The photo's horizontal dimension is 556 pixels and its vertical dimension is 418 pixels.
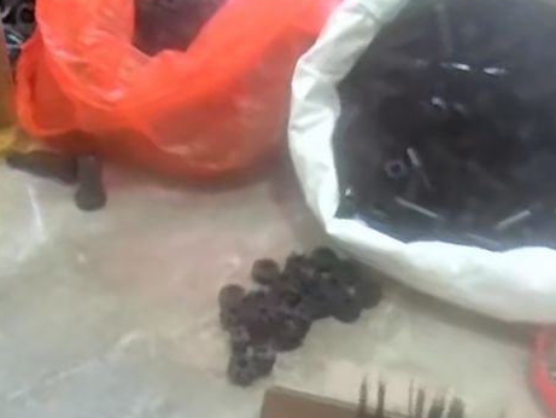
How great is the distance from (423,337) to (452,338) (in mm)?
18

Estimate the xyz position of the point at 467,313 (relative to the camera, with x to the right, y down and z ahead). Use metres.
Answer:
(0.125, 0.069, 0.594)

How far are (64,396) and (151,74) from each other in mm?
241

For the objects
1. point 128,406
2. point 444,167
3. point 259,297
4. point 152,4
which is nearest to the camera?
point 128,406

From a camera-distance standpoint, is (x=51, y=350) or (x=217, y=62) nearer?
(x=51, y=350)

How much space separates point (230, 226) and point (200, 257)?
0.05 metres

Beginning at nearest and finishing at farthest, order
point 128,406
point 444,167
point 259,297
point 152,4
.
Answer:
point 128,406 → point 259,297 → point 444,167 → point 152,4

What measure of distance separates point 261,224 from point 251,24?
0.15 meters

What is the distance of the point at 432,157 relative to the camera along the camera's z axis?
64.8 centimetres

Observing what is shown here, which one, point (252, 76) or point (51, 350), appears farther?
point (252, 76)

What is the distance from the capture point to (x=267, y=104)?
67.1 cm

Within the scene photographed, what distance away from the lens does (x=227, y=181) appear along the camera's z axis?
2.343 feet

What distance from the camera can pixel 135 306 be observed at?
1.958ft

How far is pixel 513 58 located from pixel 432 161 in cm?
9.5

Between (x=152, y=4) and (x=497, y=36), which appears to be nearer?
(x=497, y=36)

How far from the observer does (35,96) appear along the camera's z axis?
28.84 inches

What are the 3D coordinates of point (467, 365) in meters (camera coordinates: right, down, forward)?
(0.119, 0.098, 0.561)

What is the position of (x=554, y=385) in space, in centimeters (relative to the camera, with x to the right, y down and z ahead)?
(16.4, 10.6, 53.6)

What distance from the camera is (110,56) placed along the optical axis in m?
0.68

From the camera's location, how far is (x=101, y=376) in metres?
0.55

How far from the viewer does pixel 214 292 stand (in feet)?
1.99

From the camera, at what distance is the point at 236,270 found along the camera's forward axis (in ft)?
2.05

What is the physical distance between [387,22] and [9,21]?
39.4cm
